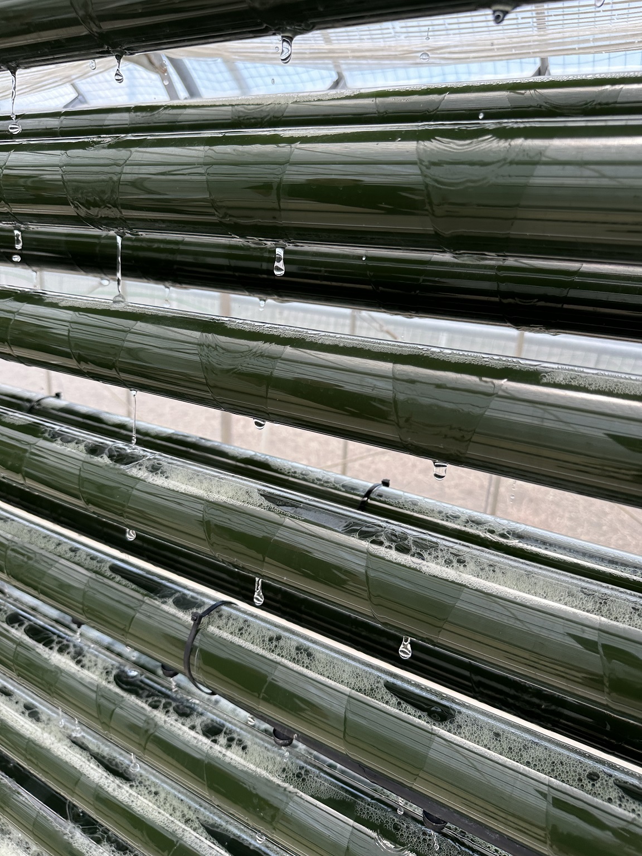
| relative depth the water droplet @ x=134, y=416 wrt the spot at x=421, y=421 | 8 inches |
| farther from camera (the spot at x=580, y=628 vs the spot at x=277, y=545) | the spot at x=277, y=545 |
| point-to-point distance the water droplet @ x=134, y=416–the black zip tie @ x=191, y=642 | 7 inches |
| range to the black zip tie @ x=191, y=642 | 20 inches |
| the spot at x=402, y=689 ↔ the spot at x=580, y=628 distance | 5 inches |
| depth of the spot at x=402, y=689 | 18 inches |
